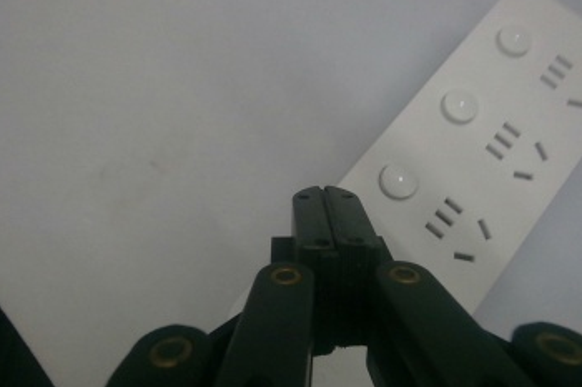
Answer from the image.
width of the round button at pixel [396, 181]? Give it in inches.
0.6 inches
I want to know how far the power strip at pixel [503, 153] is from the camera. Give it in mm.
143 millimetres
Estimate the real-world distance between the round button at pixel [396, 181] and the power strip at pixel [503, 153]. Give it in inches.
1.8 inches
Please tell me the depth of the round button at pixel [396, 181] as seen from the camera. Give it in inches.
5.4 inches
